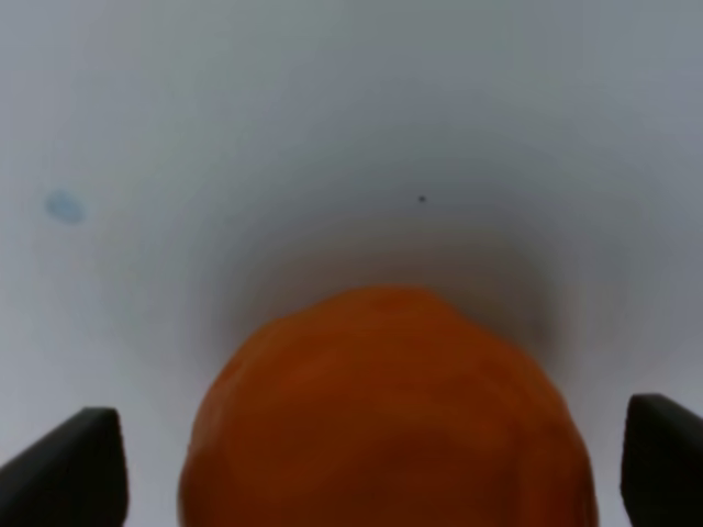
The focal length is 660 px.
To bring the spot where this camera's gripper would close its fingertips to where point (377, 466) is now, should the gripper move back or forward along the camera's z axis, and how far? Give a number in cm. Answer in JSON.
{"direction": "back", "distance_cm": 2.6}

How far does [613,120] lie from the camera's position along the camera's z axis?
0.12m

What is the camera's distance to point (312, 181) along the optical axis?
0.424 feet

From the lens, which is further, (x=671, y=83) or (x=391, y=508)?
(x=671, y=83)

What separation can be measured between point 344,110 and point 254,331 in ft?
0.16

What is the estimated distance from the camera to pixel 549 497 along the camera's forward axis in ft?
0.32

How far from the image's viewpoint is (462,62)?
4.84 inches

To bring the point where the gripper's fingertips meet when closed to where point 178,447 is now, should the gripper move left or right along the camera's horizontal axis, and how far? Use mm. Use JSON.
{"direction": "left", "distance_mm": 42}

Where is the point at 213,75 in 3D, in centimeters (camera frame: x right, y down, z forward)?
(-2.5, -3.6, 12.4)

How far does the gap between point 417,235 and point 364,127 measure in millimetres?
24

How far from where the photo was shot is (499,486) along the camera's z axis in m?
0.09

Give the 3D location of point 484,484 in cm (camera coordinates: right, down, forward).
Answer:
(1.9, 3.0, 9.4)

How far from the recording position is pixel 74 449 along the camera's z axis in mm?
101

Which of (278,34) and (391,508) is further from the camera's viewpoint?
(278,34)

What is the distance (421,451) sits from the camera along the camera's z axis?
9.5cm

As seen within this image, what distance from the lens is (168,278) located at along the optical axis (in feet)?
0.44

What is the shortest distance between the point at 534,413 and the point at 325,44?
0.244 feet

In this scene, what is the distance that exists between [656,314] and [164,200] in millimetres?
101

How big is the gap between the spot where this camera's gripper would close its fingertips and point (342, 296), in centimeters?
2.8

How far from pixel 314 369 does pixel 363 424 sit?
1.3 cm

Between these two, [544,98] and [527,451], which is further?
[544,98]

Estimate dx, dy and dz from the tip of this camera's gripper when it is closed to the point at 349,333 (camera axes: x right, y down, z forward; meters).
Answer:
(-0.005, -0.020, -0.009)

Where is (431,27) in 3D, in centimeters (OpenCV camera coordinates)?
(1.5, -4.4, 12.1)

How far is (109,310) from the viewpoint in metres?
0.14
